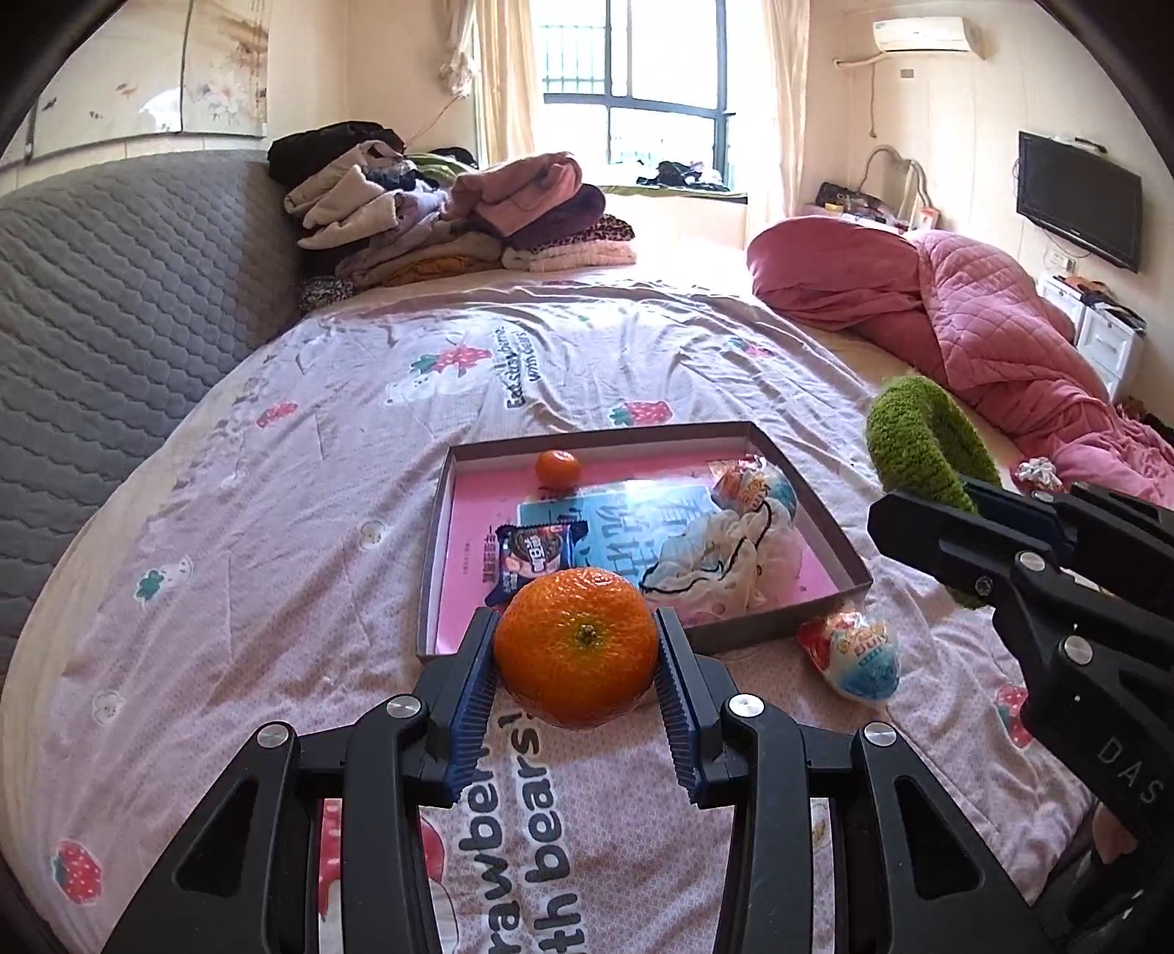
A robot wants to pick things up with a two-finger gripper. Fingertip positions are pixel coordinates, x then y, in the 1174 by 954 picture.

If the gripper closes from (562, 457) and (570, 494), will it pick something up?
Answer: Yes

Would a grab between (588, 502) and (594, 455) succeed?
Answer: No

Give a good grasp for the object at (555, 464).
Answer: [[529, 477], [587, 473]]

